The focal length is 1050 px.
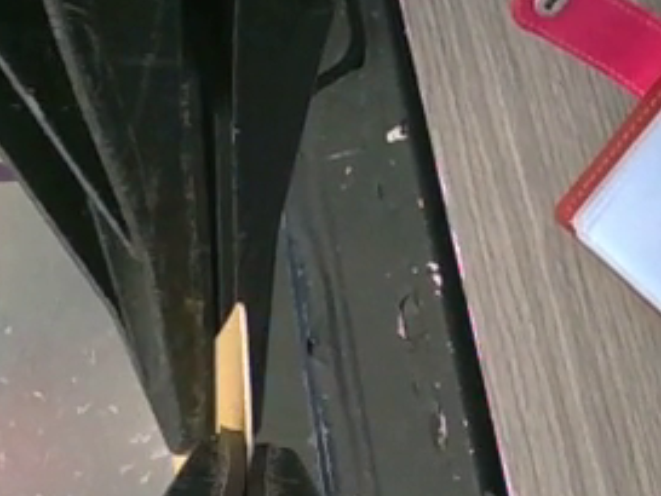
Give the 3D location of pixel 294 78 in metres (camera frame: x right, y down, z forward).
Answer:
(-0.006, -0.024, 0.154)

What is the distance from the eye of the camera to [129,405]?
1.447ft

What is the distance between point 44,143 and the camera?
188 mm

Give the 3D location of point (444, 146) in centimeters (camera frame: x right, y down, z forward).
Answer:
(3.8, -3.4, 36.3)

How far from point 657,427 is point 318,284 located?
13.8 cm

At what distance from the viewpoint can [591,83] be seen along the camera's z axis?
33.0cm

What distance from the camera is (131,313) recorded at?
0.180 metres

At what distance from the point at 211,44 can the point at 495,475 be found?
0.211 metres

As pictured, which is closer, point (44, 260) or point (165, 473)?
point (165, 473)

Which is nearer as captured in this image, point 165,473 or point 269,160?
point 269,160

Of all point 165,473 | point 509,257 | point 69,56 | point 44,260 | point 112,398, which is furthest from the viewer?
point 44,260

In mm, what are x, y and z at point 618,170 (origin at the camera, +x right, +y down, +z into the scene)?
(82, -22, 308)

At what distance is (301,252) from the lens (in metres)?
0.396

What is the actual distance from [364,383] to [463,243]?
0.195ft

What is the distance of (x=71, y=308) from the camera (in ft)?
1.592

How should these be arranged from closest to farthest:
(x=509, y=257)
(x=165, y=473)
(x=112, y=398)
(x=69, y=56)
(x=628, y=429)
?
(x=69, y=56)
(x=628, y=429)
(x=509, y=257)
(x=165, y=473)
(x=112, y=398)

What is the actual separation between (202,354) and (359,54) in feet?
0.807

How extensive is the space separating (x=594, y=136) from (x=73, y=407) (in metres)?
0.264

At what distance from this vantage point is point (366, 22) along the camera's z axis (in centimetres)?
39.8

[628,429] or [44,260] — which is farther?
[44,260]

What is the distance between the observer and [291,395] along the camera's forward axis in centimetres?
38.2

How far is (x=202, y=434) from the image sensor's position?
0.172m

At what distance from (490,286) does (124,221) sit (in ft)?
0.628
